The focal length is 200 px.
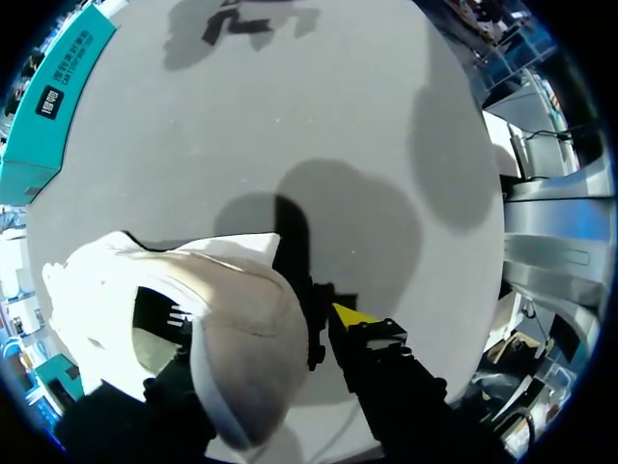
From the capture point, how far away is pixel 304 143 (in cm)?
14.7

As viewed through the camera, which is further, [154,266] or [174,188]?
[174,188]

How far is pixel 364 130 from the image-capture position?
14.7cm

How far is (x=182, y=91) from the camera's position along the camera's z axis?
0.141 meters

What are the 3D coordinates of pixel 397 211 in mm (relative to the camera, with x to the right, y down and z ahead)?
(78, -15, 151)

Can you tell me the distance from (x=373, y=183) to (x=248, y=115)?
0.374 ft

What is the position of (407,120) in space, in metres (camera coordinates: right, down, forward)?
(0.097, -0.099, 0.147)

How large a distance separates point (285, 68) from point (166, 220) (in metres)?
0.171

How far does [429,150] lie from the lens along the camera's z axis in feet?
0.489

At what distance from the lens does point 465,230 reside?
6.04 inches

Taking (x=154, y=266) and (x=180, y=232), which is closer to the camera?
(x=154, y=266)

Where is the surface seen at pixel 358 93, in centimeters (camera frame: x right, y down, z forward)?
(5.1, -12.0, 14.5)

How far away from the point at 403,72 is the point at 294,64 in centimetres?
11.3

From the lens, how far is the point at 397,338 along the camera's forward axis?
0.237 feet

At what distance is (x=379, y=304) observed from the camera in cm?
15.4

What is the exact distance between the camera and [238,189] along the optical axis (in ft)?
0.483

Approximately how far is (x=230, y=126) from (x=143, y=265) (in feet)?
0.409

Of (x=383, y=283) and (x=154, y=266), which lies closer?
(x=154, y=266)

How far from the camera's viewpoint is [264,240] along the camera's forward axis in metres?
0.144

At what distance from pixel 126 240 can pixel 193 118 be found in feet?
0.427

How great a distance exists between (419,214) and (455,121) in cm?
12.2
